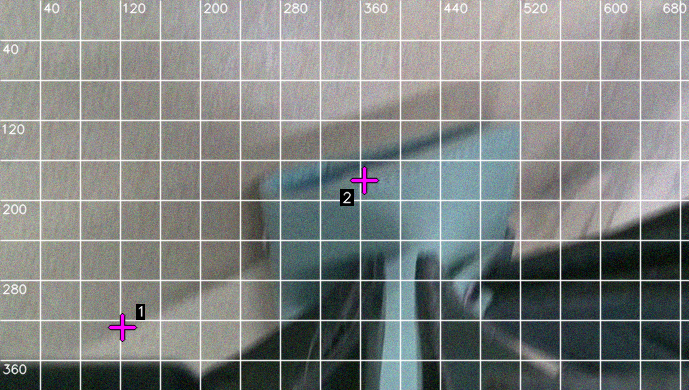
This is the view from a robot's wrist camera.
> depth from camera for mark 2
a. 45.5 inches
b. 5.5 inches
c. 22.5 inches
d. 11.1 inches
b.
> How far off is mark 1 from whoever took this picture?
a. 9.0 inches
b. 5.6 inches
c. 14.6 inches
b.
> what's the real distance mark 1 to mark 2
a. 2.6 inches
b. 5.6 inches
a.
